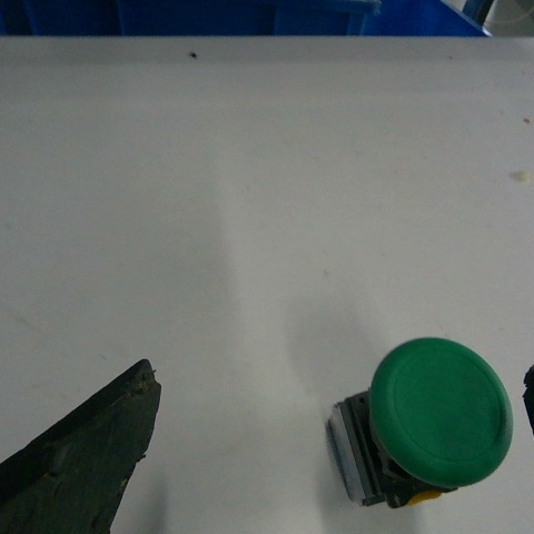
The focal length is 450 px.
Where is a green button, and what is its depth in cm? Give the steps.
Pixel: (441, 408)
Edges: (394, 459), (488, 365)
Span in the image = √((488 - 394)² + (459 - 365)²) = 133 px
Actual span ≈ 3.6 cm
Distance = focal length · actual span / span in the image = 450 · 3.6 / 133 = 12.2 cm
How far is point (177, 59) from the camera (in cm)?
31.7
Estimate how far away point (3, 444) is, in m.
0.17
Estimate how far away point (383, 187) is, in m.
0.26
